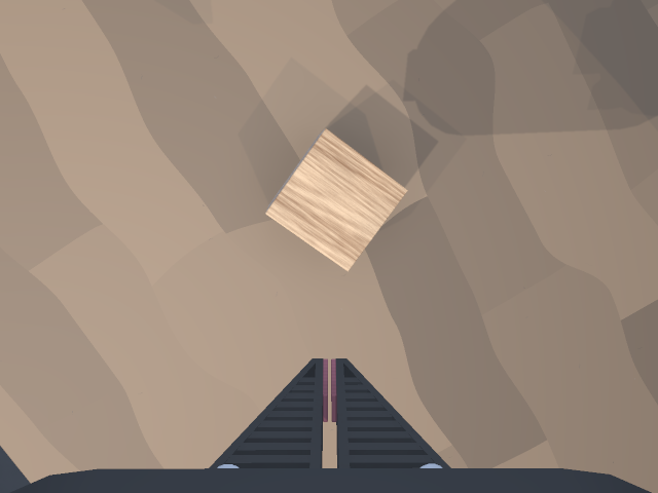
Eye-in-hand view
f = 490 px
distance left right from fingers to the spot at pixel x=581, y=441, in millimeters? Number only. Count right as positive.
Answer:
180
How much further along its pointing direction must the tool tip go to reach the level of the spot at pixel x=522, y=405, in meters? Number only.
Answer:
0.159
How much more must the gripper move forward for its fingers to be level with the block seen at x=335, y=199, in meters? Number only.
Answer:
0.124
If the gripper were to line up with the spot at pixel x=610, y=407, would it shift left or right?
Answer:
right
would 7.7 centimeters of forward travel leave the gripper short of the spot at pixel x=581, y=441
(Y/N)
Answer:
Y
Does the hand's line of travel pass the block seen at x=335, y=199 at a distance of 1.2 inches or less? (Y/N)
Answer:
Y
